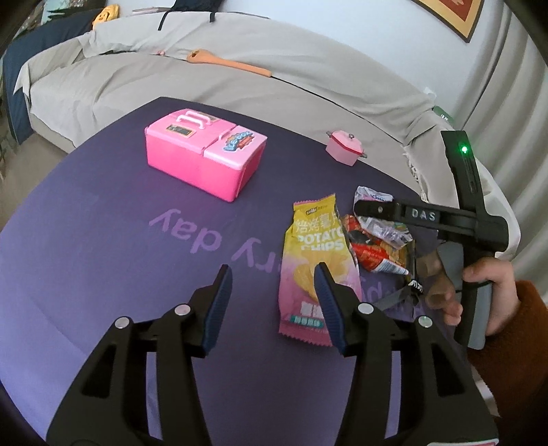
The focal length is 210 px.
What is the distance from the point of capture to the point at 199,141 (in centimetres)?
17.1

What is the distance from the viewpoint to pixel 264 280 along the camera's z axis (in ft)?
0.51

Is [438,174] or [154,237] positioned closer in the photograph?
[154,237]

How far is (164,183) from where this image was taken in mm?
186

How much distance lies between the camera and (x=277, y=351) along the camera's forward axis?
121 mm

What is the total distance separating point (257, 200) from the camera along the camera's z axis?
0.21m

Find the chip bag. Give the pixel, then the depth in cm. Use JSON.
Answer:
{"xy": [302, 263], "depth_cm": 15.8}

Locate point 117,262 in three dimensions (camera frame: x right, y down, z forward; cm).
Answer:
(-11.3, 3.2, 12.2)

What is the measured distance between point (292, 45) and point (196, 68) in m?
0.41

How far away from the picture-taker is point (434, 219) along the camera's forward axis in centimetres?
13.9

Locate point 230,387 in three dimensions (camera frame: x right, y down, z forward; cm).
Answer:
(-2.5, 10.2, 9.6)

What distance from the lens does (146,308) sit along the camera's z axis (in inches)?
4.37

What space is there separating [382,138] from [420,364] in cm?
77.6

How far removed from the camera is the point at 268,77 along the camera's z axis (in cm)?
72.2

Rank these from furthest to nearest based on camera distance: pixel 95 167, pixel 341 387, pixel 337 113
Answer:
pixel 337 113, pixel 95 167, pixel 341 387

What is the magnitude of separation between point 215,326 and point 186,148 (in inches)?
5.92

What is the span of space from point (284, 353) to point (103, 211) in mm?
186

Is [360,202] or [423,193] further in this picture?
[423,193]
